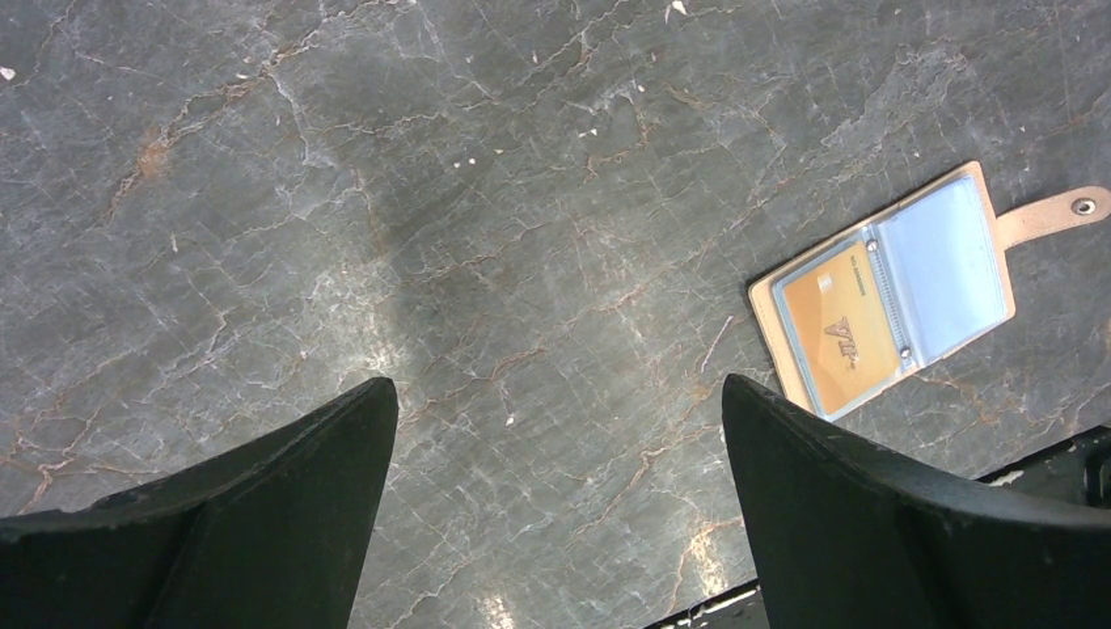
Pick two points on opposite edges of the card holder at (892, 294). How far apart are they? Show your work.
True size ≈ 20.0 cm
Opposite edges: (774, 362), (1075, 190)
Size in pixels = √((1075 − 774)² + (362 − 190)²) = 347 px
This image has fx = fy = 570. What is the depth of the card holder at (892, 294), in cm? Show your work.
Distance = focal length × true size / size in pixels = 570 × 20.0 / 347 = 32.9 cm
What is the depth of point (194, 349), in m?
0.259
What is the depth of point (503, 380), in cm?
29.3
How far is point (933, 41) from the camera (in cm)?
30.4
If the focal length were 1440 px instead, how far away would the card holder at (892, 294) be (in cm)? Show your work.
Distance = focal length × true size / size in pixels = 1440 × 20.0 / 347 = 83.0 cm
